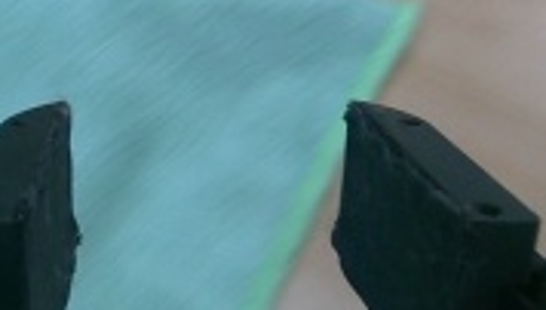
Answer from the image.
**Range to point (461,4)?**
~23.1 cm

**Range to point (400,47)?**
~21.9 cm

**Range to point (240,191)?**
~18.5 cm

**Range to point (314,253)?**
~17.7 cm

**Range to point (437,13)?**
~22.8 cm

